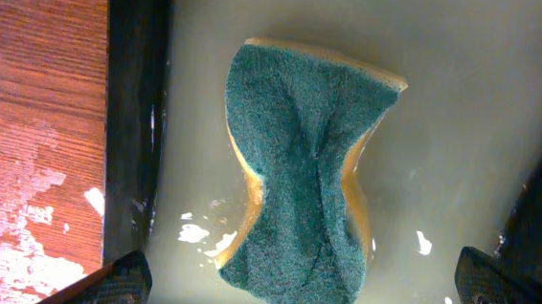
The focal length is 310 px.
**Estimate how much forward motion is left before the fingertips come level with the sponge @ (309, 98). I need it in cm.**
4.5 centimeters.

